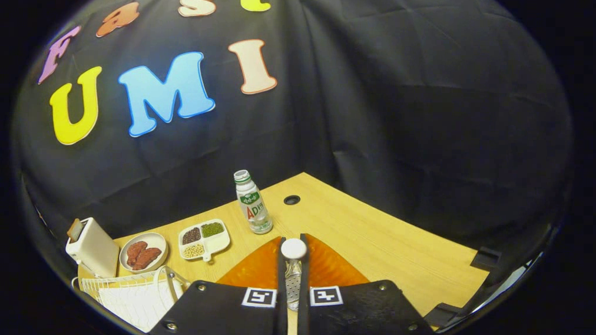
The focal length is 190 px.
Along the viewing direction, how far away is the small bottle seen at x=253, y=203? I need it in mm. Just the number.
414

Along the viewing direction, how far away is the white divided dish seen at x=204, y=239? I need it in mm. Just the number.
431

Along the viewing direction, how far away is the wooden table seen at x=385, y=242? I need it in mm. Just the number.
348

Along the viewing direction, how far away is pixel x=414, y=40? I need it in mm. Just the number.
481

Along the viewing direction, how far away is pixel x=288, y=57? I need it in mm. Just the number.
819

Along the viewing direction, how far away is pixel x=380, y=263? I need it in mm. Just the number.
302

